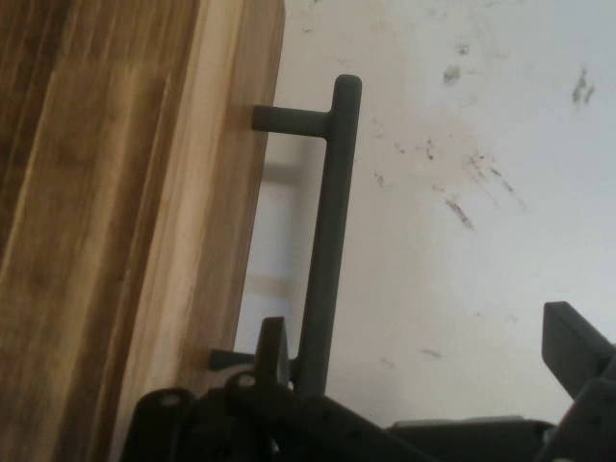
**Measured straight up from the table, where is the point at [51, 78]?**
~5.5 inches

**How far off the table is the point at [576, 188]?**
~0.0 inches

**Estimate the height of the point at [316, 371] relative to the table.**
~2.7 inches

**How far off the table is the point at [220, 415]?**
~8.6 inches

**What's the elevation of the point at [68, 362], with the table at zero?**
~5.4 inches

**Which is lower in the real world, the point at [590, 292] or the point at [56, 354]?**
the point at [590, 292]

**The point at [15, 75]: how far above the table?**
~5.5 inches

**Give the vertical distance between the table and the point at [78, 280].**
~5.4 inches

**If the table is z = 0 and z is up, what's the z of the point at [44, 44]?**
~5.5 inches

